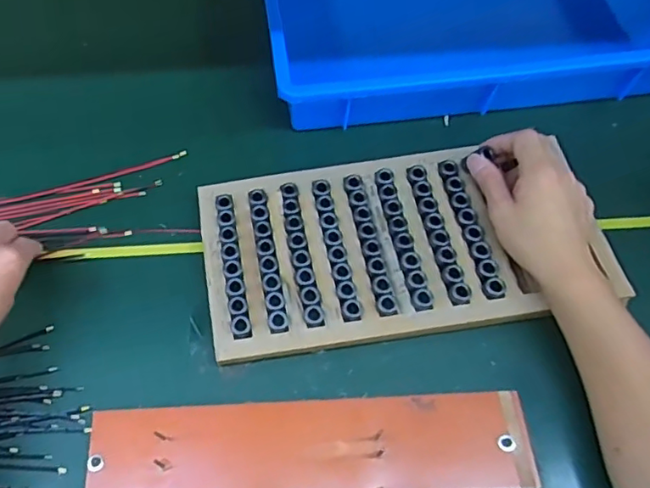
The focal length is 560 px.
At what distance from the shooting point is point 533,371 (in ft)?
1.580

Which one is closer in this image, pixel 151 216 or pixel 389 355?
pixel 389 355

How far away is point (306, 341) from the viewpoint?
1.557 feet

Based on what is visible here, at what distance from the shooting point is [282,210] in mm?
515

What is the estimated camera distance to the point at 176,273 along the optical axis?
502 millimetres

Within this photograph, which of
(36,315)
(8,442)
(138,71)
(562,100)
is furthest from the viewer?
(138,71)

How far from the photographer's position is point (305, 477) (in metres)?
0.440

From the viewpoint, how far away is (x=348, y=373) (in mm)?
482

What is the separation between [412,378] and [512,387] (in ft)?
0.258

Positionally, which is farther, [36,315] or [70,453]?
[36,315]

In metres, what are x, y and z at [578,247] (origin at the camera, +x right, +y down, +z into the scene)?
(0.198, 0.002, 0.470)

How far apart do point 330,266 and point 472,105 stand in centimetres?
22.9

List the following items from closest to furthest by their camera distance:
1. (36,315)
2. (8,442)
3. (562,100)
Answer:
(8,442), (36,315), (562,100)

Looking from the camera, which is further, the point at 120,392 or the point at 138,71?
the point at 138,71

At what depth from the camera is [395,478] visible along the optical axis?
0.442m

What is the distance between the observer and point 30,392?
0.453 metres

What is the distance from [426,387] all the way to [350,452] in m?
0.087

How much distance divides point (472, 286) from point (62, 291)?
14.37 inches

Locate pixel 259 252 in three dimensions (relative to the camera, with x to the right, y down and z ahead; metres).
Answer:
(-0.060, 0.007, 0.499)

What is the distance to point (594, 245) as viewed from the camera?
0.513 m

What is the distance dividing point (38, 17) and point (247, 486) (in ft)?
2.043

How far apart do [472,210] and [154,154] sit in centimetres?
33.0

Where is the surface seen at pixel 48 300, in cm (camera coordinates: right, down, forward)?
(-25.3, 5.2, 49.0)
